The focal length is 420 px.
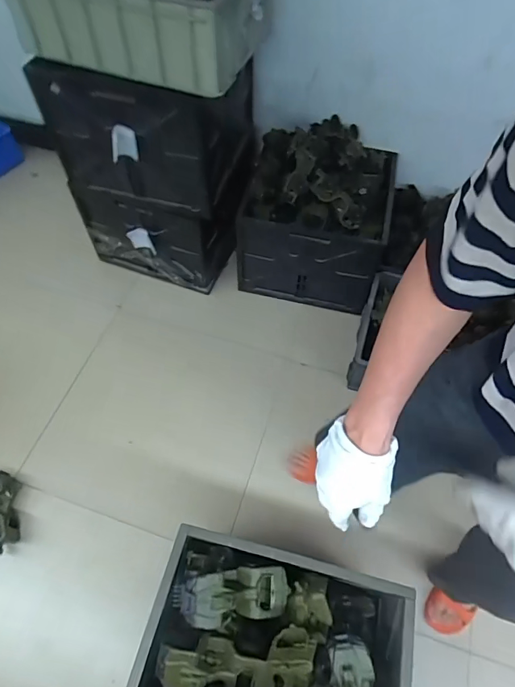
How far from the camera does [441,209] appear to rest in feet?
4.377

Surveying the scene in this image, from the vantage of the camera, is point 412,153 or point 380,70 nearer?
point 380,70

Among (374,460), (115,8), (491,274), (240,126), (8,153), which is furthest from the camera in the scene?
(8,153)

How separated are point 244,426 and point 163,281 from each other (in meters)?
0.586

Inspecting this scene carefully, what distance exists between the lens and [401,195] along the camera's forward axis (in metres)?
1.395

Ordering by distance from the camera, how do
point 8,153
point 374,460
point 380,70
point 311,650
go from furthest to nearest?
point 8,153 → point 380,70 → point 311,650 → point 374,460

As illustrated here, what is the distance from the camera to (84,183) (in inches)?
46.00

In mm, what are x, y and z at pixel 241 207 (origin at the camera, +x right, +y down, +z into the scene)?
(-45, -392, 1218)

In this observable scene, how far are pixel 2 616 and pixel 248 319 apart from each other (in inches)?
38.99

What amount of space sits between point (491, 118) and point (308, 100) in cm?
59.1

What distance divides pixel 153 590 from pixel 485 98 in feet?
5.334

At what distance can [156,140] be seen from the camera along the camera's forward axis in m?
1.004

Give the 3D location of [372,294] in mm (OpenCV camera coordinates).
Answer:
(339, -145, 1246)

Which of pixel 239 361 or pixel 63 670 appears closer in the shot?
pixel 63 670

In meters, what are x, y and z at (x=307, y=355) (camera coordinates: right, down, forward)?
(0.159, 0.039, 1.333)

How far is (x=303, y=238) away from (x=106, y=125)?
0.560 metres

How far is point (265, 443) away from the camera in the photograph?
3.933ft

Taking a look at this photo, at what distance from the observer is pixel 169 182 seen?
3.577ft

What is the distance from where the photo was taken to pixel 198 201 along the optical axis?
1129 millimetres

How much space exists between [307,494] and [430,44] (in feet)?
3.808

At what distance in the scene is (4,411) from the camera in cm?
126.1

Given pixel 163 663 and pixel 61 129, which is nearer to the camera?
pixel 163 663

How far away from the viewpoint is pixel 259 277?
1362 millimetres
